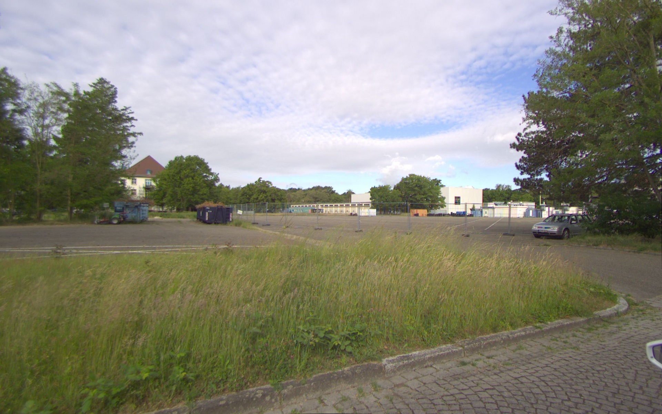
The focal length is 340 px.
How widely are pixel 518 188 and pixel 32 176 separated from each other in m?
35.4

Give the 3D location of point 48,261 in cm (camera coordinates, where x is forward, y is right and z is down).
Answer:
(626, -525, 93)

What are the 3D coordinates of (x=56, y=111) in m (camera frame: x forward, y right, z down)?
(26.00, -21.22, -7.17)

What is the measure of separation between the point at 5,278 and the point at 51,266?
37.7 inches

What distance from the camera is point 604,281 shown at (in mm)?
6887

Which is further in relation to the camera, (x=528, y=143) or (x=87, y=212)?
(x=87, y=212)

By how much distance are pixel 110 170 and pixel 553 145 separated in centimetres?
3124

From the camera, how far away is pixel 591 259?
1090cm

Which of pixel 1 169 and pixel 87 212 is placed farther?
pixel 87 212

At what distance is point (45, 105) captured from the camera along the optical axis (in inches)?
905

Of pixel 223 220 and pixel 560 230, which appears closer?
pixel 560 230

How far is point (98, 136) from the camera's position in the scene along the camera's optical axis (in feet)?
81.0

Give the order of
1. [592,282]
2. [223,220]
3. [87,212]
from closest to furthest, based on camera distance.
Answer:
[592,282] < [87,212] < [223,220]

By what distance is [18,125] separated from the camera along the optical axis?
21.8 metres

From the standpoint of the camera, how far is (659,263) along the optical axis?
33.9 ft

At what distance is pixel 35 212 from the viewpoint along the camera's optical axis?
78.9ft

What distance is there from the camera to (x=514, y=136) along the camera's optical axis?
25.0 metres

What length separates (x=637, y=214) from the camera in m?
16.1

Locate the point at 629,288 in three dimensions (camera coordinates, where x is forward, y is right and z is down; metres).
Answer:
(7.28, 6.33, 1.62)

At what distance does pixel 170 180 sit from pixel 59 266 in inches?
2881

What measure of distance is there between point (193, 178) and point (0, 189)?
5005 centimetres

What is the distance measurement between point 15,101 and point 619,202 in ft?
123

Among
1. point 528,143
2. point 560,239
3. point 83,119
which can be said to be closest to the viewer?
point 560,239
